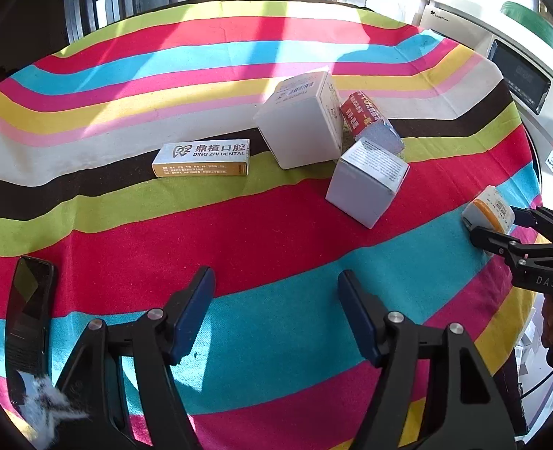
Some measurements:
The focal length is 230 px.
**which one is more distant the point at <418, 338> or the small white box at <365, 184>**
The small white box at <365, 184>.

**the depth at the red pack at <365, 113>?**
~14.3 cm.

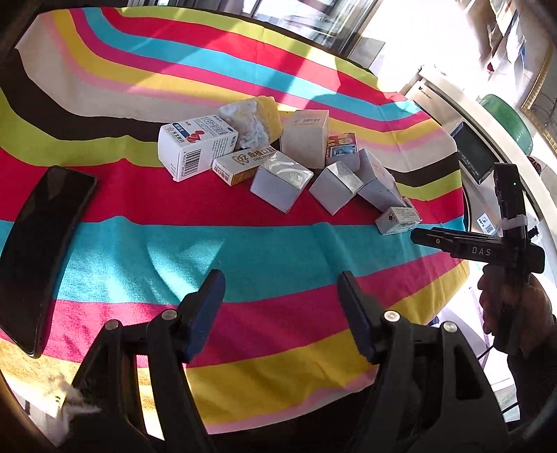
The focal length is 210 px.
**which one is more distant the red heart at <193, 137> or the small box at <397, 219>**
The small box.

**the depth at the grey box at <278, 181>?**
~18.9 cm.

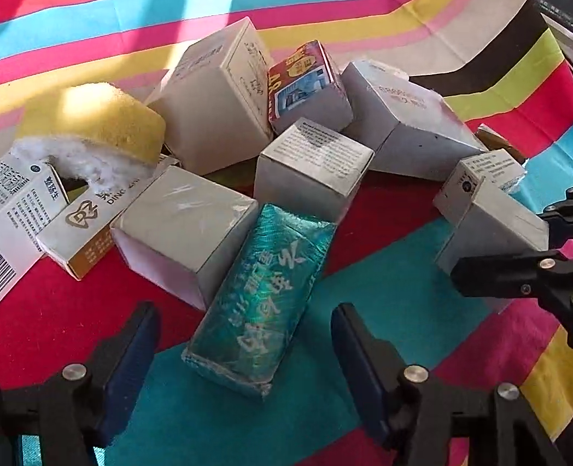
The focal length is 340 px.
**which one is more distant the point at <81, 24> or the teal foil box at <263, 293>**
The point at <81, 24>.

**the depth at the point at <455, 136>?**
~17.6 cm.

